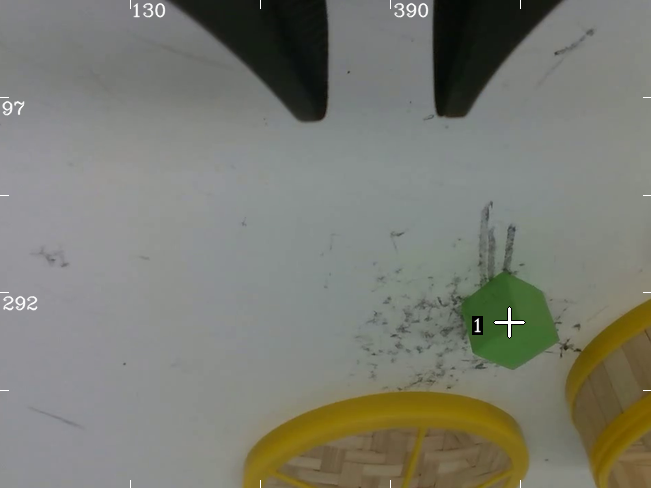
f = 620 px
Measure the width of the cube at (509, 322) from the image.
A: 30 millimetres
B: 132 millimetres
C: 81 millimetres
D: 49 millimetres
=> D: 49 millimetres
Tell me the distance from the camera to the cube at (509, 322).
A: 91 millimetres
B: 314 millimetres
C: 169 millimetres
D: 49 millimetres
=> B: 314 millimetres
